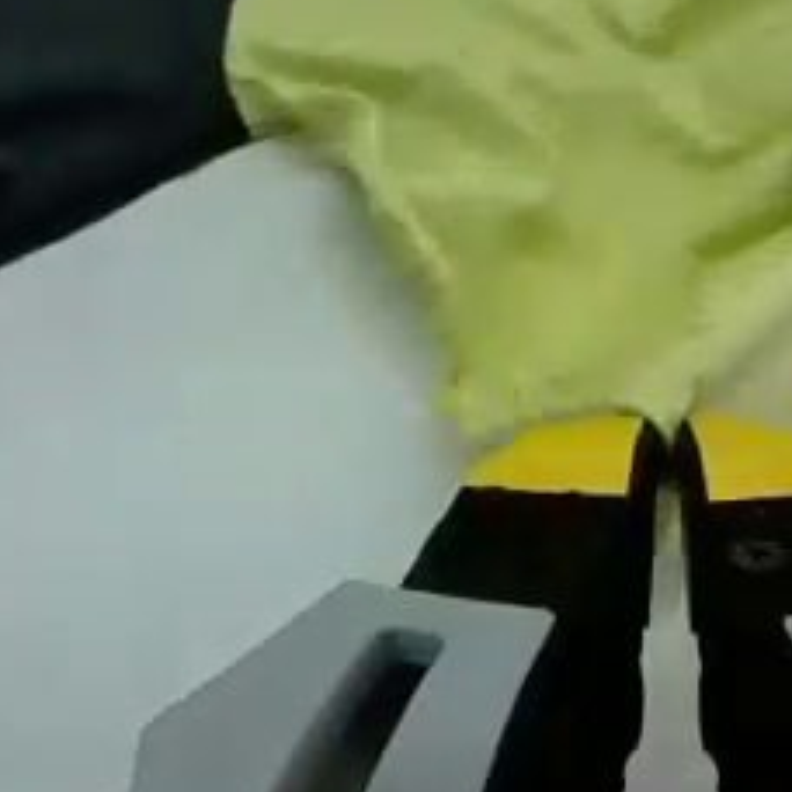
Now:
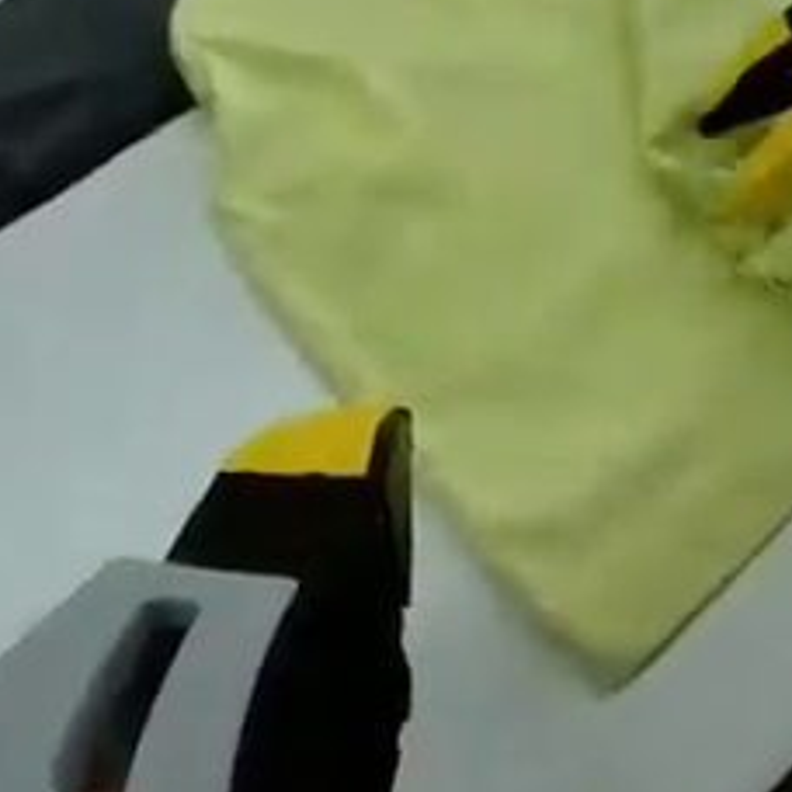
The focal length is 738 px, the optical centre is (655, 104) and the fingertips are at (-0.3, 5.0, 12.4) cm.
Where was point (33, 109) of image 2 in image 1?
[48, 110]
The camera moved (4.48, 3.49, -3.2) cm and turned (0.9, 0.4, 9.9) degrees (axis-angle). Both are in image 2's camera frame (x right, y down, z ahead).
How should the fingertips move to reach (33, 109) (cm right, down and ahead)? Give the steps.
Match in image 1: (48, 110)
Lens distortion: too large to triangulate
Depth by eye ≈ 20.1 cm
Right of the camera ≈ -23.1 cm
Down from the camera ≈ 0.2 cm
From the fingertips = (right, down, depth) − fingertips = (-23.1, 0.2, 20.1) − (-0.3, 5.0, 12.4) = (-22.8, -4.8, 7.7) cm
Would closing now pinch that exact spot? no
